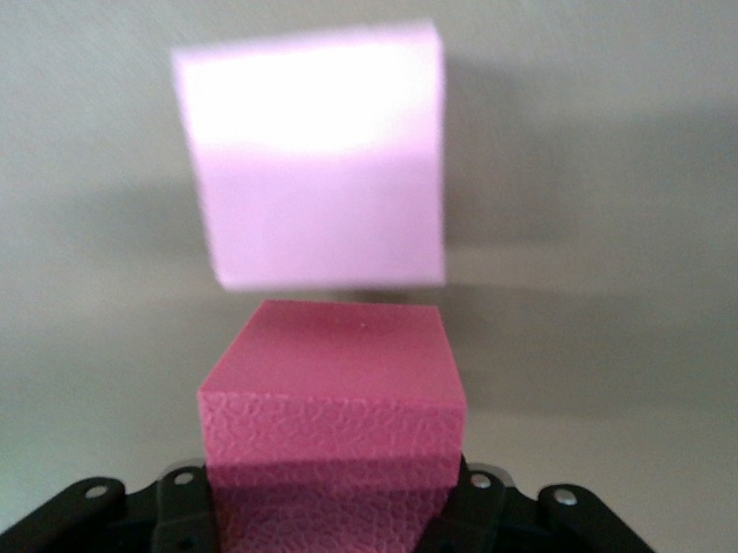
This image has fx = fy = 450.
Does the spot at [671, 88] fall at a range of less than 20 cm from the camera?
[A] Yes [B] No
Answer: A
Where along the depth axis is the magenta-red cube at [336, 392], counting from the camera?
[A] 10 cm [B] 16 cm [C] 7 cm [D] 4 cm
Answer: A
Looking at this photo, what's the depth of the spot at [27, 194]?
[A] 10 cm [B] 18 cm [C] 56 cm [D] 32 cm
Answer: B
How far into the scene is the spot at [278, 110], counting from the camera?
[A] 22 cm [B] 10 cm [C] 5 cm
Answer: B
